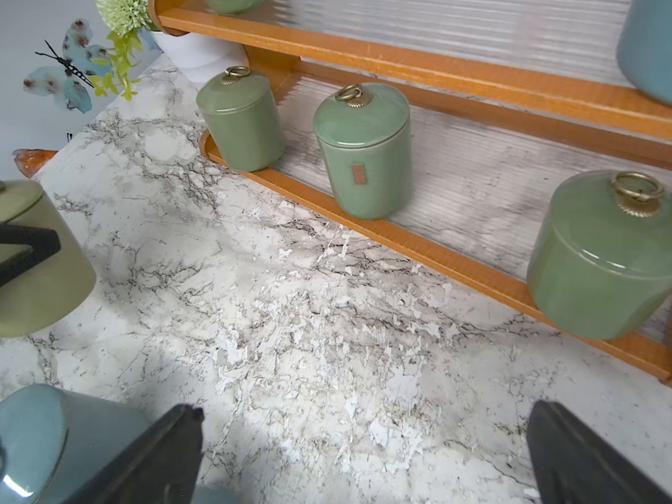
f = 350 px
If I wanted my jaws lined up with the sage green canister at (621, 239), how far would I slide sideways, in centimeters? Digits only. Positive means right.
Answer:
13.5
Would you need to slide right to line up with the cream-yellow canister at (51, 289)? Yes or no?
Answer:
no
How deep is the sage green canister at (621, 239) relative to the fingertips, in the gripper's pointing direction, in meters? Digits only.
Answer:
0.102
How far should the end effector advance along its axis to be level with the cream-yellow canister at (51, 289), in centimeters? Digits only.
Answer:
14.7
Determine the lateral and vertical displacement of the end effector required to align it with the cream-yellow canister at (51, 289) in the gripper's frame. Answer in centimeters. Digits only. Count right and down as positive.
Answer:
[-23.2, 6.4]
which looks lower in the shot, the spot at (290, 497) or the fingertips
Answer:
the spot at (290, 497)
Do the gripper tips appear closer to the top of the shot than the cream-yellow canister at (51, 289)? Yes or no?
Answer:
no
